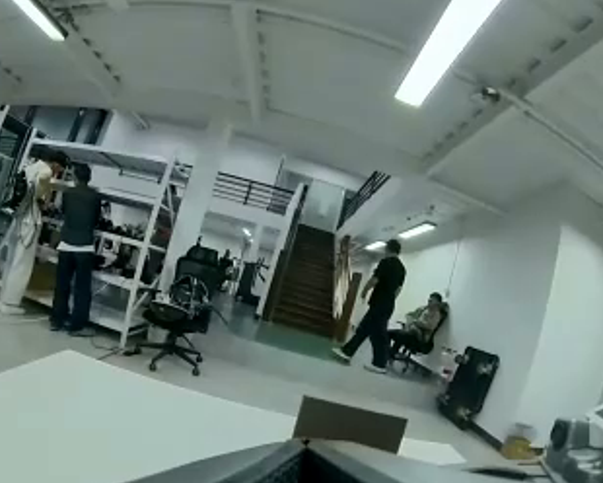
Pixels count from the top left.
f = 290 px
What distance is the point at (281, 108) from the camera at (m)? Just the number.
3.260
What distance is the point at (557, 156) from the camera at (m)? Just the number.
2.360
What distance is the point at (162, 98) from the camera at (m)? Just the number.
3.318
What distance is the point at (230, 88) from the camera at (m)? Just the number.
3.055
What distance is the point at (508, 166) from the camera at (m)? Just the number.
2.831
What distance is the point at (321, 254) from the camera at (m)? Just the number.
4.518
